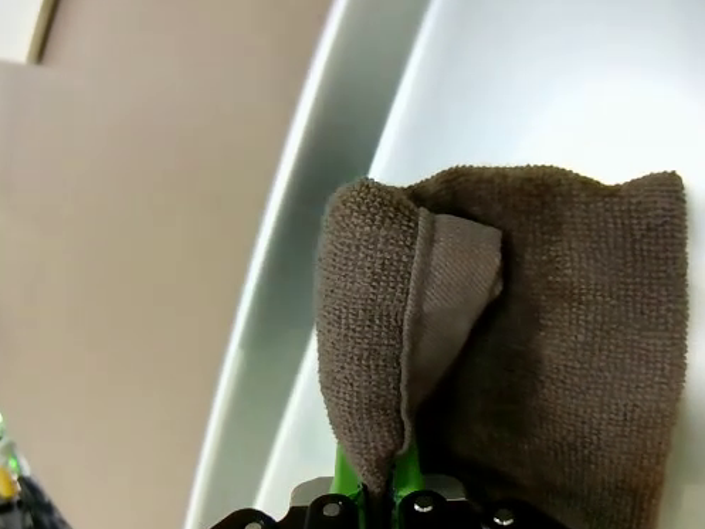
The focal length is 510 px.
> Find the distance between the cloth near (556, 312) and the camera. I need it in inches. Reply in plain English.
The cloth near (556, 312) sits 4.6 inches from the camera.
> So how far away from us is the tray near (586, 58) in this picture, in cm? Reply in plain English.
The tray near (586, 58) lies at roughly 12.7 centimeters from the camera.
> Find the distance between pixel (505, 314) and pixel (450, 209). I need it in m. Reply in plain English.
The distance from pixel (505, 314) to pixel (450, 209) is 0.029 meters.
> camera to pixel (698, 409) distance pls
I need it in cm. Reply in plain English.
The range from the camera to pixel (698, 409) is 11.4 centimeters.
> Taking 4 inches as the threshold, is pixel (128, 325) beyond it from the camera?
yes
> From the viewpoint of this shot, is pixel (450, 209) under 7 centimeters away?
no
